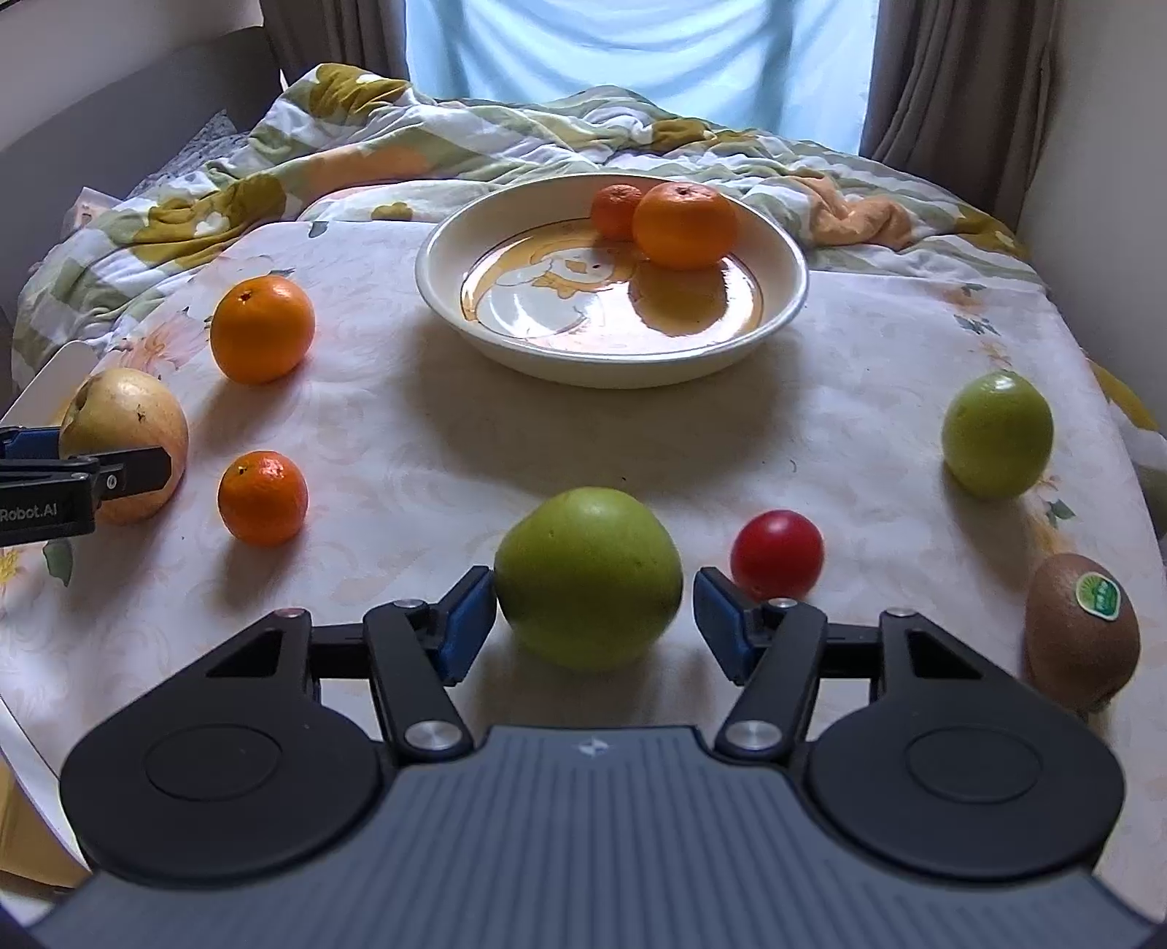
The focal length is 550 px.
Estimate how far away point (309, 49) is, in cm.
109.7
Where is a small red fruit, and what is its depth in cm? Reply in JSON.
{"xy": [775, 558], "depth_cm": 15.9}
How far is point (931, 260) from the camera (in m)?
0.687
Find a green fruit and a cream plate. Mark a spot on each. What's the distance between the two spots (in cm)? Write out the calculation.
Green fruit: pixel (589, 581), depth ≈ 11.5 cm
Cream plate: pixel (561, 304), depth ≈ 27.0 cm
Gap across the image ≈ 10.3 cm
Depth gap = 27.0 - 11.5 = 15.5 cm
Distance = √(gap across the image² + depth gap²) = √(10.3² + 15.5²) = 18.6 cm
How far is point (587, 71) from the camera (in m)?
1.237
